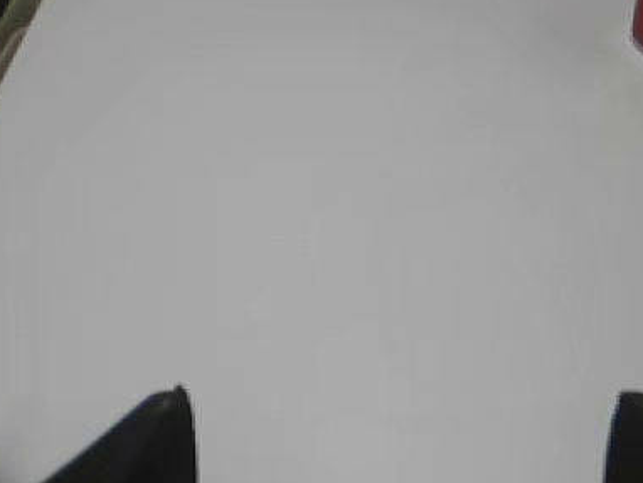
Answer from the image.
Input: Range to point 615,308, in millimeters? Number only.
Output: 413
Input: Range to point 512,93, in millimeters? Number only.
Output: 532
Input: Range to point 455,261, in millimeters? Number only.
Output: 443
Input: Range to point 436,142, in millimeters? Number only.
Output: 507
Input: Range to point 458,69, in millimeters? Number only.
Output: 552
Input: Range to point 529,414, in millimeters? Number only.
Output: 378
